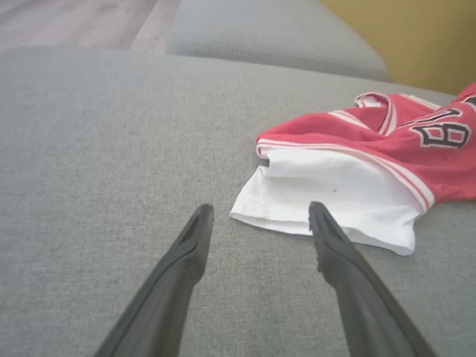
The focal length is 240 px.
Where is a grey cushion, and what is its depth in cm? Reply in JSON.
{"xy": [278, 32], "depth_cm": 55.5}
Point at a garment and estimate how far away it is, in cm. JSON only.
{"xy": [388, 156], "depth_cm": 20.0}
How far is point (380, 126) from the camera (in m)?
0.26
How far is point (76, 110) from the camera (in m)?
0.22
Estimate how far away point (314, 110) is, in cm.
28.4
